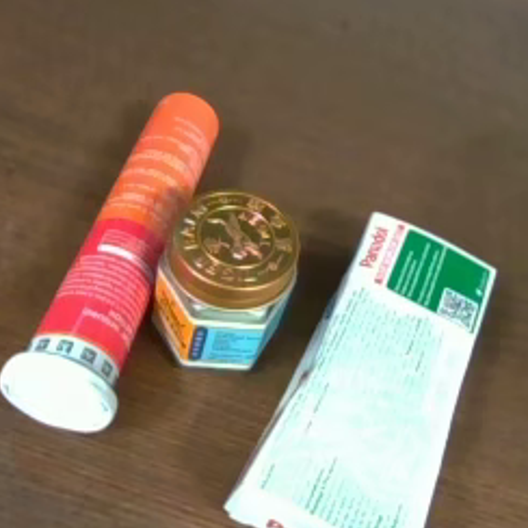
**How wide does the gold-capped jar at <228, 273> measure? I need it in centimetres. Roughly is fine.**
~4 cm.

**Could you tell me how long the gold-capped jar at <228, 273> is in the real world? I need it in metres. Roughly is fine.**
~0.06 m.

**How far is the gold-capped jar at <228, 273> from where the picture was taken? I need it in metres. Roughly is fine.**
~0.20 m.

